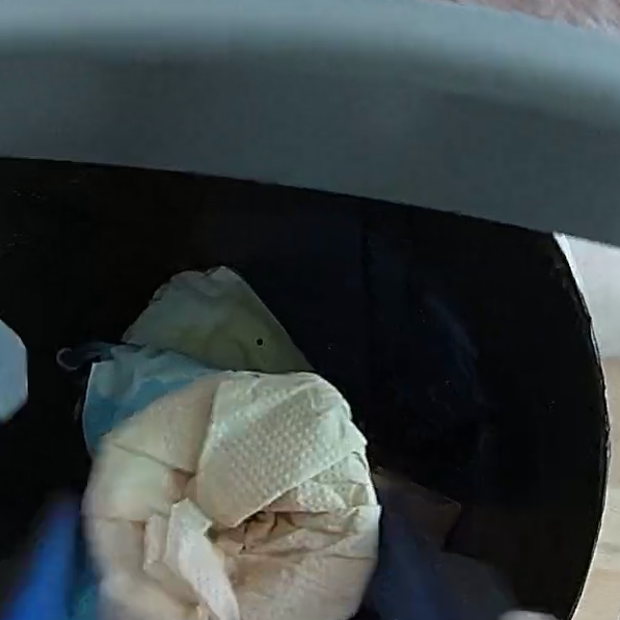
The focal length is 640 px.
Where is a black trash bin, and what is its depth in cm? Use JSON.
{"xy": [449, 327], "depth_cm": 23.1}
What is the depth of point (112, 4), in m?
0.077
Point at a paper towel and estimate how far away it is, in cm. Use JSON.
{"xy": [230, 506], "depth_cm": 10.6}
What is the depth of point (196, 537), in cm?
10.3
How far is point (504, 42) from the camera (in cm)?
6.3
